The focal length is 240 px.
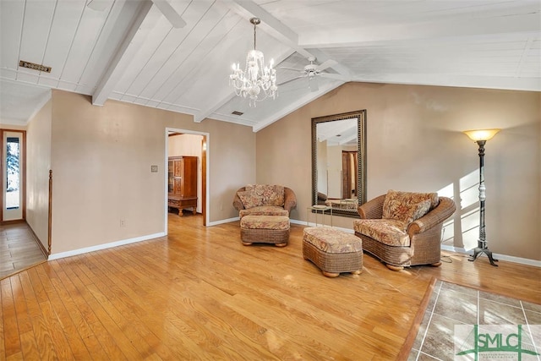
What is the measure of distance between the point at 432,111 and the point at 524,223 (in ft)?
6.64

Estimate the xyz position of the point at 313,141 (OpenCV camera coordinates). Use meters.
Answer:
(0.97, -0.88, 5.38)

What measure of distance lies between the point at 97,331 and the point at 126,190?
110 inches

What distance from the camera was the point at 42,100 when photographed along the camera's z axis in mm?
3898

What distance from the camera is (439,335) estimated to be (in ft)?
5.99

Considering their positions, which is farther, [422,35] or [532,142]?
[532,142]

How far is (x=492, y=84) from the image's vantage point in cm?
330

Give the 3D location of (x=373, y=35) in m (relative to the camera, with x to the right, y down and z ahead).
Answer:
(1.15, -1.62, 2.65)

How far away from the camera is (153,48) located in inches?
122

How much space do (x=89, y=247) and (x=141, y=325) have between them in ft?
8.51

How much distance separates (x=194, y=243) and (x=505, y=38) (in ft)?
15.6

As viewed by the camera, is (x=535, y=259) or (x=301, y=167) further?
(x=301, y=167)

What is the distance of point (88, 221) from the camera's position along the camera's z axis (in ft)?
12.4

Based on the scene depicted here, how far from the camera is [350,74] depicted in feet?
14.1

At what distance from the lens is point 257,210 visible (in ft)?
15.8

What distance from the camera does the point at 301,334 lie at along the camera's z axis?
184cm

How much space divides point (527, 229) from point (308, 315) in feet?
11.2

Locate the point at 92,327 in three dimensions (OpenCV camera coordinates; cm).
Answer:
(-144, 119, 191)

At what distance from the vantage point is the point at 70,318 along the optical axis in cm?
204

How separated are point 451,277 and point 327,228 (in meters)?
1.53

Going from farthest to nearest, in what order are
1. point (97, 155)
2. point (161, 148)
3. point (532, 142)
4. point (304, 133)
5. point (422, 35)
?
point (304, 133)
point (161, 148)
point (97, 155)
point (532, 142)
point (422, 35)

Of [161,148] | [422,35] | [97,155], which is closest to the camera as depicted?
[422,35]
